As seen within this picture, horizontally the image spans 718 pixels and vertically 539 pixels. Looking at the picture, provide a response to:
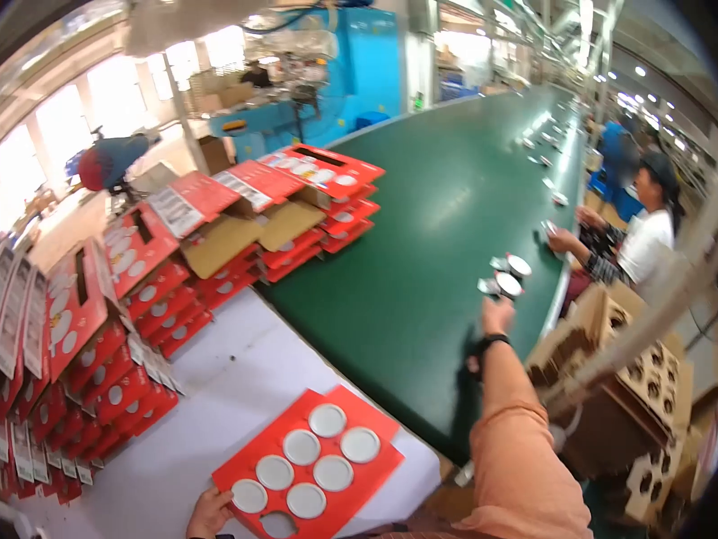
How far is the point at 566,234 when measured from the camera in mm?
797

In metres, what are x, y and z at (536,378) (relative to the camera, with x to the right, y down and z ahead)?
(0.393, 0.232, 0.480)

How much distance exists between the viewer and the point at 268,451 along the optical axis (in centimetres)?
43.7

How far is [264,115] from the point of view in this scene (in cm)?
191.1

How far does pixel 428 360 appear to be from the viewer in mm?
637

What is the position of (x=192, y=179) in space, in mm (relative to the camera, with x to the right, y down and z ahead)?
(-484, -271, 676)

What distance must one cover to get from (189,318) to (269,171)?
475 mm

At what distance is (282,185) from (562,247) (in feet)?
3.122

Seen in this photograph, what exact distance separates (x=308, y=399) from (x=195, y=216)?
47.4 cm

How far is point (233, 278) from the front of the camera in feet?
2.329

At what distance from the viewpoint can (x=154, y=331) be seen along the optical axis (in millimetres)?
505

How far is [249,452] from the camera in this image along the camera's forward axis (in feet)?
1.412

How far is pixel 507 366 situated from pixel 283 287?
59.8cm

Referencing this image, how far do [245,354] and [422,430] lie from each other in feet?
1.505

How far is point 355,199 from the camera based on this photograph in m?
0.770

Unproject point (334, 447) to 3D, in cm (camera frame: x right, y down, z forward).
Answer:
(-4.2, 34.1, 44.8)

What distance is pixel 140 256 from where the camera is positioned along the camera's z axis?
1.472 ft
